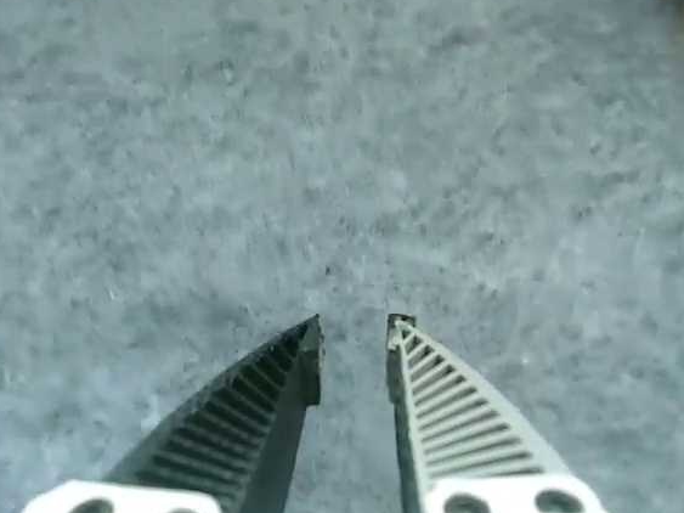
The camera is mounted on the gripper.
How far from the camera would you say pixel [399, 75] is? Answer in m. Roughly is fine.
Looks like 0.16 m.
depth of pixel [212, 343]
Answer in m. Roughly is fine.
Around 0.15 m.
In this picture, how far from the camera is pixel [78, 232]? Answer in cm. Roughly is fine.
Pixel [78, 232] sits about 16 cm away.
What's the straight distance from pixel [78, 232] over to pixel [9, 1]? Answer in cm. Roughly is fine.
Looks like 9 cm.
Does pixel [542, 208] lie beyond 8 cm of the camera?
Yes
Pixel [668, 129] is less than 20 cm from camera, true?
Yes
